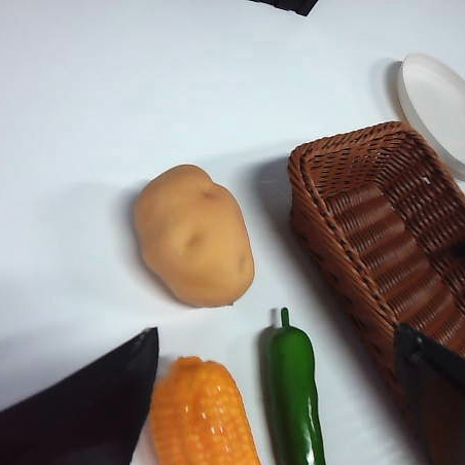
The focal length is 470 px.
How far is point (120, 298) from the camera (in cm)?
29.3
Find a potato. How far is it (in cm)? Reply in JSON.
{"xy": [194, 235], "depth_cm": 26.9}
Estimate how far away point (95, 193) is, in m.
0.316
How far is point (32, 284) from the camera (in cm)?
26.9
